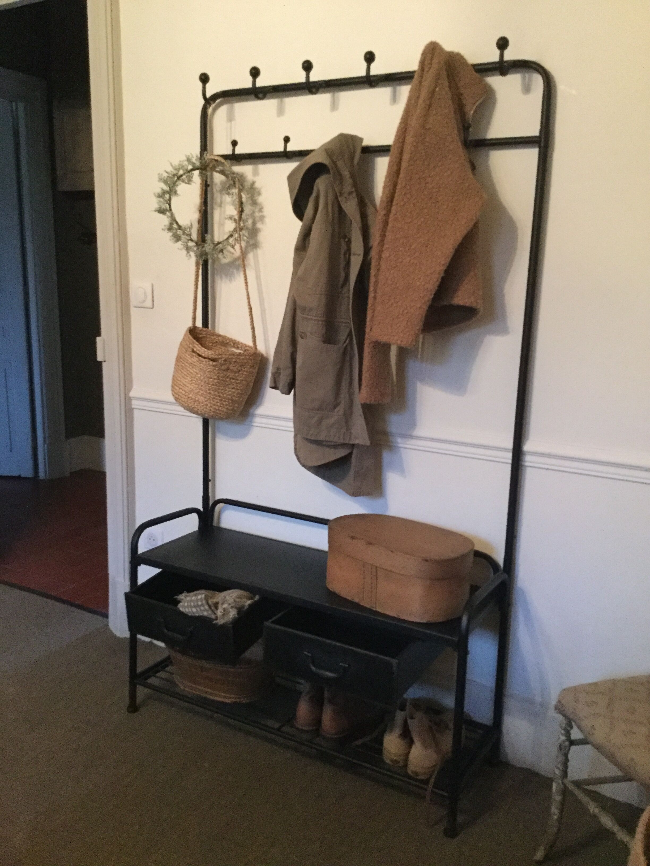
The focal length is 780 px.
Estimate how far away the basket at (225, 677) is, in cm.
228.0
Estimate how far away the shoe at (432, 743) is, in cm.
198.6
